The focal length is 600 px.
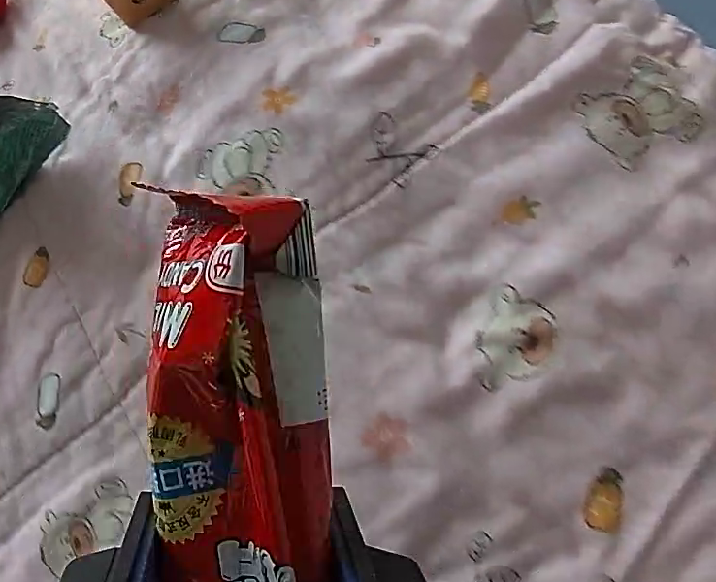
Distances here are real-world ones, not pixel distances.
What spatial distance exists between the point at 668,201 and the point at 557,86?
0.239 ft

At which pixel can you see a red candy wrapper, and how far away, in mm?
(230, 388), 92 mm

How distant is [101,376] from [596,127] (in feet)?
0.84

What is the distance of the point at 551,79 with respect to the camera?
0.856 ft

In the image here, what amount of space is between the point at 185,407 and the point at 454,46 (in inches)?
9.63

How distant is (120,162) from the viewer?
298 millimetres

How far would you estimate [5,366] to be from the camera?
271 millimetres

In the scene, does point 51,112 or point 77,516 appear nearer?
point 77,516

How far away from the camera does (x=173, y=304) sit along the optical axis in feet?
0.32

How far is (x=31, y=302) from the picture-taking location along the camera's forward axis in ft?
0.92

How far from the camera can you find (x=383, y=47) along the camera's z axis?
0.934 feet

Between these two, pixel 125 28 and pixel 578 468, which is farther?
pixel 125 28

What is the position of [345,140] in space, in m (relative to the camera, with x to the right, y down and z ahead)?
(-0.004, -0.070, 0.270)

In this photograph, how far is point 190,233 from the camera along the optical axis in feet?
0.35

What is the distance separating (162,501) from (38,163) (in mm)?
282

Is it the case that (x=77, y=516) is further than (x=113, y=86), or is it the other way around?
(x=113, y=86)

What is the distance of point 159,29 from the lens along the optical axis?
326 mm

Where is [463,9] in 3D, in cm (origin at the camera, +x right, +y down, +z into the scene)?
(6.0, -14.6, 28.3)
